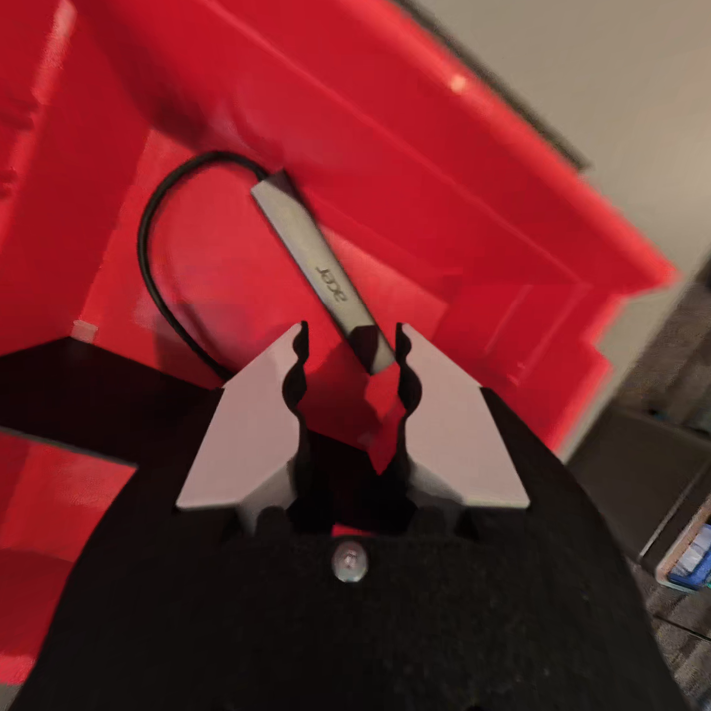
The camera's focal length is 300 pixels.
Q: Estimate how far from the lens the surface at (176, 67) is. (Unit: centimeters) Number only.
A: 11.0
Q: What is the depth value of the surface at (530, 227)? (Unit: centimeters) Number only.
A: 10.6
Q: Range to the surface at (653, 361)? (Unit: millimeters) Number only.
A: 1124
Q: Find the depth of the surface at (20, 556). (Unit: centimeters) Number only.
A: 17.5
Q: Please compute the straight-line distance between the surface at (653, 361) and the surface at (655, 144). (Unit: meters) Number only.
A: 1.323
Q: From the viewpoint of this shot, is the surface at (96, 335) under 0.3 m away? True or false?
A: True.
